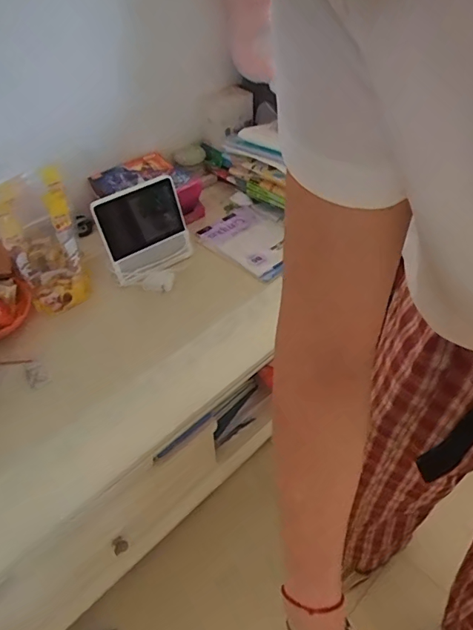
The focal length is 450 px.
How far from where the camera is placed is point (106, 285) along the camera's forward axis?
3.529ft

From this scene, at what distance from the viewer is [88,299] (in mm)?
1035

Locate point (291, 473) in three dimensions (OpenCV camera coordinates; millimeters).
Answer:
(41, 118, 330)

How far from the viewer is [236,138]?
1.295m

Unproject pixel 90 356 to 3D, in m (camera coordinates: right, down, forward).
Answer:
(-0.303, 0.085, 0.924)

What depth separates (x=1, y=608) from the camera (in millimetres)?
752

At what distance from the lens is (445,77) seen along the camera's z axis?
0.579ft

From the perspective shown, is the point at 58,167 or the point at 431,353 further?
the point at 58,167

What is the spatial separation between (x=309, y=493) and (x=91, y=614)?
2.879ft

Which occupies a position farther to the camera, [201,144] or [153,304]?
[201,144]

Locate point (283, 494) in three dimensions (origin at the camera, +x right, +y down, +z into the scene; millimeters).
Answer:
(35, 133, 329)

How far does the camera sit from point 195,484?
3.428 ft

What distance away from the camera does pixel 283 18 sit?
8.04 inches

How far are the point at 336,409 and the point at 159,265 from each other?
83.5 cm

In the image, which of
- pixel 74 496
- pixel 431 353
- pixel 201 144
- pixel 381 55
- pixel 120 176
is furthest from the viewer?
pixel 201 144

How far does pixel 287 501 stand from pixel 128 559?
787 millimetres

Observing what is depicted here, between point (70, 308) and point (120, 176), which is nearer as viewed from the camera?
point (70, 308)

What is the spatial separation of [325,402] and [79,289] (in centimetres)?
83.7

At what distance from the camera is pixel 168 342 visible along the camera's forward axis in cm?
94.5

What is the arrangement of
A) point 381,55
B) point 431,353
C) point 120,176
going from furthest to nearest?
1. point 120,176
2. point 431,353
3. point 381,55

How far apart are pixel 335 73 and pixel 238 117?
1324 mm

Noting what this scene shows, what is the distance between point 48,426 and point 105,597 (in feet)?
1.471

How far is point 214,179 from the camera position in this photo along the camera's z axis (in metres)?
1.383
